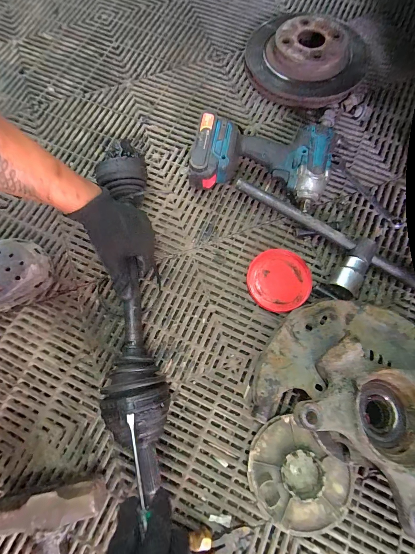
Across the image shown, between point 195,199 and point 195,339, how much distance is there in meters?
0.248

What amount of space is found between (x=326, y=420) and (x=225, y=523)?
21.3 cm

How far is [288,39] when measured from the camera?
0.525m

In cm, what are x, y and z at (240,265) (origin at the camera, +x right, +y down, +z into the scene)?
(5.6, -2.0, 46.6)

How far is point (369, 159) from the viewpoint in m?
0.510

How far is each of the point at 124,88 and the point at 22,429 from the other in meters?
0.639

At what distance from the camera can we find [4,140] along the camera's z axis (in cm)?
27.3

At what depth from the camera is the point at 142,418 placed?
0.328m

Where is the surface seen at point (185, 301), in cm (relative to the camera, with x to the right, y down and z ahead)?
(-3.7, 3.9, 45.1)

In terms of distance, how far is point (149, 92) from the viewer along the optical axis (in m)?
0.565

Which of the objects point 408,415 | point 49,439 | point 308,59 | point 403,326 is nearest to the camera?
point 408,415

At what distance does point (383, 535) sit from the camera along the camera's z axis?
352mm

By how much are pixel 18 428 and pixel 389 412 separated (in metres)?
0.495

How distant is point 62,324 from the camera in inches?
17.44

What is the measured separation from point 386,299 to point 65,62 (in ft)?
2.547

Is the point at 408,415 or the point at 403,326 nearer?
the point at 408,415

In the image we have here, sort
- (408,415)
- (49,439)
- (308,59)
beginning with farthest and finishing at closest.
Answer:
(308,59) → (49,439) → (408,415)

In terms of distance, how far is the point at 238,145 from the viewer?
0.453 meters

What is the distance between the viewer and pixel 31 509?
33.0cm

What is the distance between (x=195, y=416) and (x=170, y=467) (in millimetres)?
74

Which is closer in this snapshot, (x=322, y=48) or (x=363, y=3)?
(x=322, y=48)

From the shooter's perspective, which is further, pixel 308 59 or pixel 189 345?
pixel 308 59

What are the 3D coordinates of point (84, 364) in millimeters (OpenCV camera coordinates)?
(-191, 136, 425)
